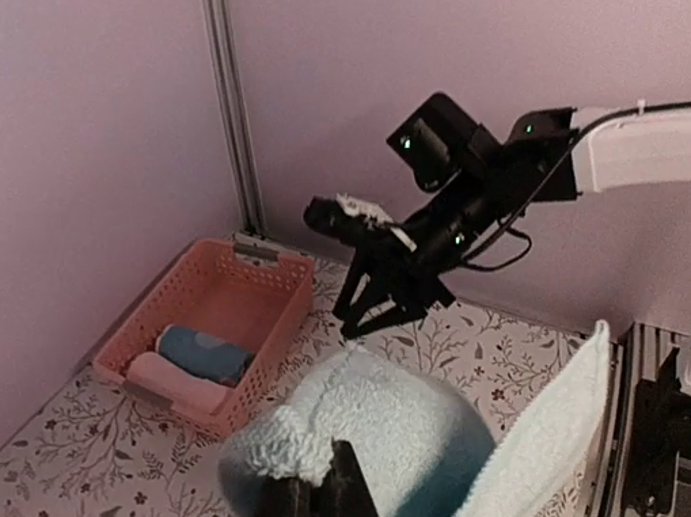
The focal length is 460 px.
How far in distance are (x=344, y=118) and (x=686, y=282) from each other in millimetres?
590

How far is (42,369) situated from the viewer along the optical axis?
55.8 cm

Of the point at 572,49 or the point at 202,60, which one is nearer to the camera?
the point at 572,49

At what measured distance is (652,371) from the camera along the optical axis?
22.94 inches

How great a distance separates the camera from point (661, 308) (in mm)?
618

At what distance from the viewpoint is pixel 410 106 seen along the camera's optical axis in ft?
2.053

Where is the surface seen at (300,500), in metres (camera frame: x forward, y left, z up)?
(0.074, 0.007, -0.042)

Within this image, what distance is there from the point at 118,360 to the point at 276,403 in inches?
8.87

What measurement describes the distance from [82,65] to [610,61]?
25.88 inches

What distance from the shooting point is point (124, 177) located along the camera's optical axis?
2.008ft

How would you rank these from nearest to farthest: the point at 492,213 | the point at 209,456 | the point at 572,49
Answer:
the point at 492,213
the point at 572,49
the point at 209,456

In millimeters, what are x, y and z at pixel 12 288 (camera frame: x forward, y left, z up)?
(487, 424, -46)

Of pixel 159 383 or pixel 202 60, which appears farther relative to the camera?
pixel 202 60

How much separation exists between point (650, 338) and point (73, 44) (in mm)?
934

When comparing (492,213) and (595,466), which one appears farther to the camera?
(595,466)

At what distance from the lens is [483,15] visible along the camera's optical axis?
49.8 cm

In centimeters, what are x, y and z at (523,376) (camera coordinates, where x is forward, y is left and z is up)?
(60.5, -24.9, -16.7)

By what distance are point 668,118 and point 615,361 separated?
1.521 feet

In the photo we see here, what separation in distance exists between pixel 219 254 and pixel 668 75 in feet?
2.300

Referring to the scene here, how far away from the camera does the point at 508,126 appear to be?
0.575 metres

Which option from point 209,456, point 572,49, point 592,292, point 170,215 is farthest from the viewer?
point 170,215

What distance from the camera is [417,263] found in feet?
1.295

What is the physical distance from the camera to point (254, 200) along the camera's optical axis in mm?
884
